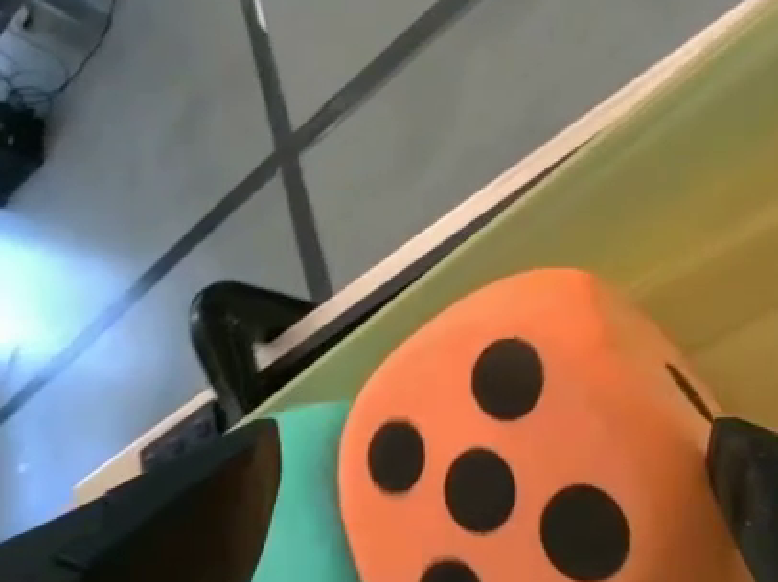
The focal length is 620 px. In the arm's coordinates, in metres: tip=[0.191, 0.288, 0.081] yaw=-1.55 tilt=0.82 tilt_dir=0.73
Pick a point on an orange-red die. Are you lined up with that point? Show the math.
Orange-red die: pixel (541, 540)
Going straight down, the gripper lands at: (530, 444)
Error right in the picture ≈ 0.002 m
Error up in the picture ≈ -0.018 m
Picture right, in the arm's axes = (cos(yaw), sin(yaw)) = (cos(-1.55), sin(-1.55)) = (0.021, -1.000)
Picture up, in the arm's axes = (-sin(yaw), cos(yaw)) = (1.000, 0.021)
Move = error right · picture right + error up · picture up = 0.002 · (0.021, -1.000) + (-0.018) · (1.000, 0.021) = (-0.018, -0.002) m
Goal = tip + move = (0.191, 0.288) + (-0.018, -0.002) = (0.173, 0.286) m
Distance to move = √((-0.018)² + (-0.002)²) = 0.018 m
Lined up (within 0.02 m)? 0.018 < 0.02, so yes
